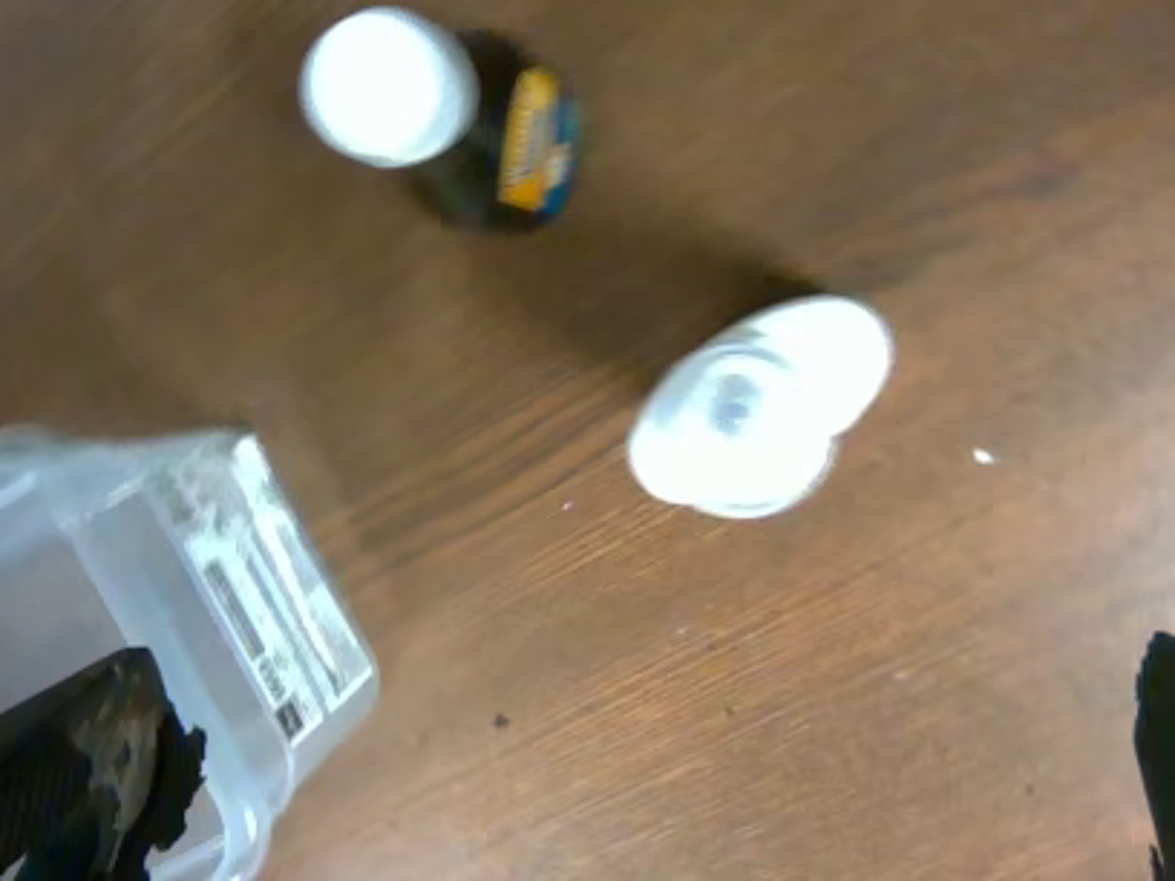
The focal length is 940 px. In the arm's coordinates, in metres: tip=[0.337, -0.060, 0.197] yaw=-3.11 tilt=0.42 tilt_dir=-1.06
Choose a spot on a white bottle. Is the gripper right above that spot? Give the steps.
White bottle: at (755, 407)
Spot straight below the gripper: (751, 435)
Error right in the picture: about 0.010 m
Error up in the picture: about 0.022 m
Picture right, in the arm's axes = (cos(yaw), sin(yaw)) = (cos(-3.11), sin(-3.11)) = (-1.000, -0.032)
Picture up, in the arm's axes = (-sin(yaw), cos(yaw)) = (0.032, -1.000)
Move = error right * picture right + error up * picture up = 0.010 * (-1.000, -0.032) + 0.022 * (0.032, -1.000) = (-0.009, -0.022) m
Goal = tip + move = (0.337, -0.060) + (-0.009, -0.022) = (0.328, -0.082) m
Length of the move = sqrt((-0.009)^2 + (-0.022)^2) = 0.024 m
Lined up (within 0.02 m)? 0.024 >= 0.02, so no
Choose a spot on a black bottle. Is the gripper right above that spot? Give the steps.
Black bottle: at (427, 110)
Spot straight below the gripper: (751, 435)
Error right in the picture: about -0.060 m
Error up in the picture: about 0.080 m
Picture right, in the arm's axes = (cos(yaw), sin(yaw)) = (cos(-3.11), sin(-3.11)) = (-1.000, -0.032)
Picture up, in the arm's axes = (-sin(yaw), cos(yaw)) = (0.032, -1.000)
Move = error right * picture right + error up * picture up = -0.060 * (-1.000, -0.032) + 0.080 * (0.032, -1.000) = (0.063, -0.078) m
Goal = tip + move = (0.337, -0.060) + (0.063, -0.078) = (0.400, -0.138) m
Length of the move = sqrt(0.063^2 + (-0.078)^2) = 0.100 m
Lined up (within 0.02 m)? 0.100 >= 0.02, so no
